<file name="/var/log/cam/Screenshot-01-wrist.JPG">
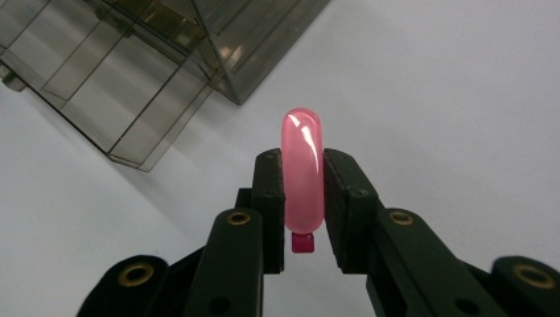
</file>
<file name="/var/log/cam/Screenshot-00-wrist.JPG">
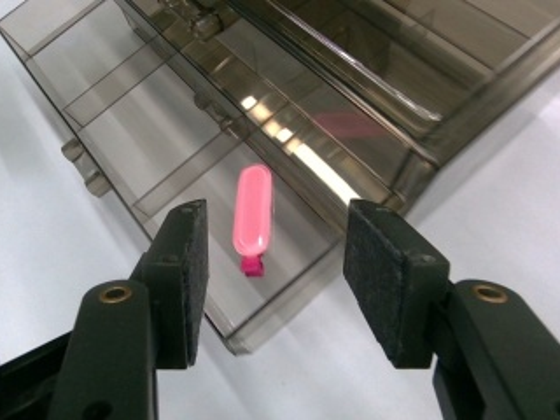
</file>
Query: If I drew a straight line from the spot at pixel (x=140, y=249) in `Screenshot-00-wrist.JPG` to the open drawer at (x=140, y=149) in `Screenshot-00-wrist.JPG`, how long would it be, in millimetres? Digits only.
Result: 66
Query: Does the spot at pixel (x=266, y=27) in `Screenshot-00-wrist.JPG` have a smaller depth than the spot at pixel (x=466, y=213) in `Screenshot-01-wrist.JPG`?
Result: yes
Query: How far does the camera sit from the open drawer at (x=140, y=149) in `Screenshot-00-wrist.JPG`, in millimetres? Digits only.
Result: 231
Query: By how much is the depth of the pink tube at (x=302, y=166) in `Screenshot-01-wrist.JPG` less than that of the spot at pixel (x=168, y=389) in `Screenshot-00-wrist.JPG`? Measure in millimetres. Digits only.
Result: 90
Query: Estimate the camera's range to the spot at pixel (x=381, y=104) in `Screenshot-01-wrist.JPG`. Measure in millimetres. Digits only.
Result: 193
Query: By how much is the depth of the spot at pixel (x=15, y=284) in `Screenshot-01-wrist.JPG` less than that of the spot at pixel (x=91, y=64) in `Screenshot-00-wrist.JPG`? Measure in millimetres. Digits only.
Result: 78
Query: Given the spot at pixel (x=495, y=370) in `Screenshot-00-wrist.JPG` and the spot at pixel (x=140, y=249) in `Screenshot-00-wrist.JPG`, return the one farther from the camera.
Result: spot at pixel (x=140, y=249) in `Screenshot-00-wrist.JPG`
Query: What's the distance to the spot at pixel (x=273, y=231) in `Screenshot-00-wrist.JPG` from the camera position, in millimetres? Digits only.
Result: 205
